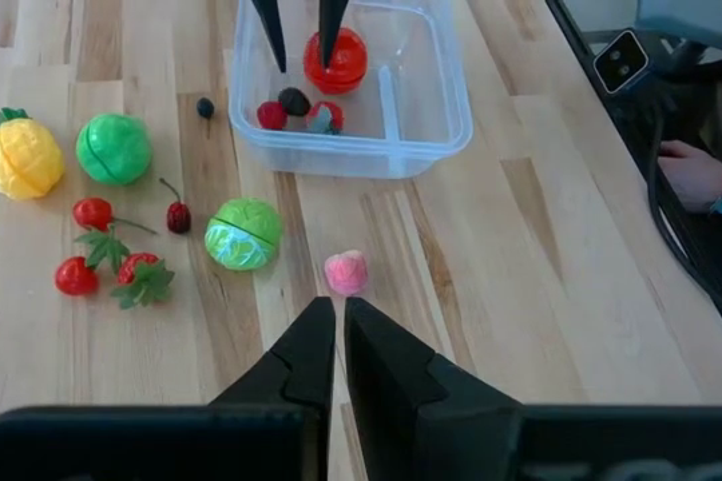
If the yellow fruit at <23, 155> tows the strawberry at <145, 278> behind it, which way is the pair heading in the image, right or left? left
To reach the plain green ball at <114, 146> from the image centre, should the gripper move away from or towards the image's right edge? away from
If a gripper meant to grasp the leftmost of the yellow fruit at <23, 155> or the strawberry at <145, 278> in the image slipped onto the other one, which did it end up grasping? the strawberry
